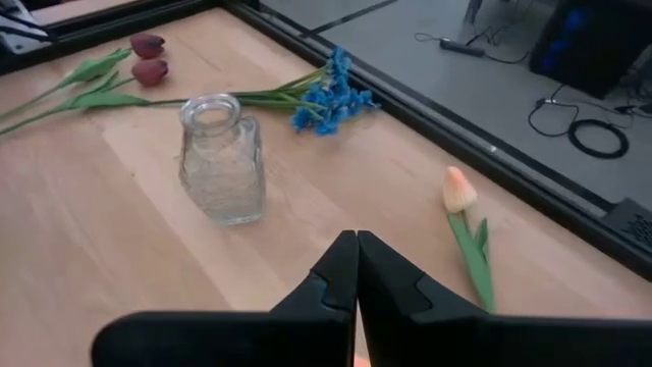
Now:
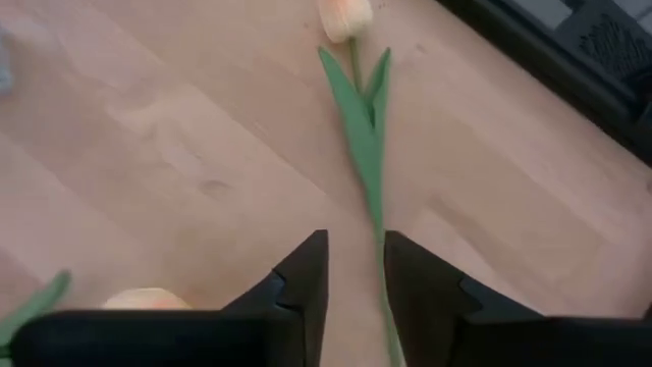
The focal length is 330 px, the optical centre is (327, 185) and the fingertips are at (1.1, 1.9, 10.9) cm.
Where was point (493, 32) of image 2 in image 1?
[557, 215]
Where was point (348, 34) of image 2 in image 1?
[463, 207]
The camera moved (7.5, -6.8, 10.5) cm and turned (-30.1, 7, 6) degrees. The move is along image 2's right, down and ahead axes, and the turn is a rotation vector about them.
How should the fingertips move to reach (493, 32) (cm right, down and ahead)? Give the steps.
In image 1: (557, 215)
Lens distortion: small
With the camera's turn undone = (557, 215) rotated by (30.1, -7, -6) degrees = (515, 12)
Disparity in x = 515 − 493 = 22 px
Pixels from centre = 515 − 327 = 188 px
Depth = (focal length × move right − pixels from centre × move ahead) / disparity = (330 × 7.5 − 188 × 10.5) / 22 = (2475 − 1974) / 22 = 501 / 22 = 22.8 cm
Right of the camera ≈ 11.6 cm
Down from the camera ≈ -10.7 cm
From the fingertips = (right, down, depth) − fingertips = (11.6, -10.7, 22.8) − (1.1, 1.9, 10.9) = (10.5, -12.6, 11.9) cm
Would closing now pinch that exact spot? no
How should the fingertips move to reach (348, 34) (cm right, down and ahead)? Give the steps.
In image 1: (463, 207)
Lens distortion: small
With the camera's turn undone = (463, 207) rotated by (30.1, -7, -6) degrees = (422, 11)
Disparity in x = 422 − 348 = 74 px
Pixels from centre = 422 − 327 = 95 px
Depth = (focal length × move right − pixels from centre × move ahead) / disparity = (330 × 7.5 − 95 × 10.5) / 74 = (2475 − 997.5) / 74 = 1477.5 / 74 = 20.0 cm
Right of the camera = (x − centre x) × depth / focal length = (348 − 327) × 20.0 / 330 = 1.3 cm
Down from the camera = (y − centre y) × depth / focal length = (34 − 185) × 20.0 / 330 = -9.2 cm
From the fingertips = (right, down, depth) − fingertips = (1.3, -9.2, 20.0) − (1.1, 1.9, 10.9) = (0.2, -11.1, 9.1) cm
Would closing now pinch that exact spot? no
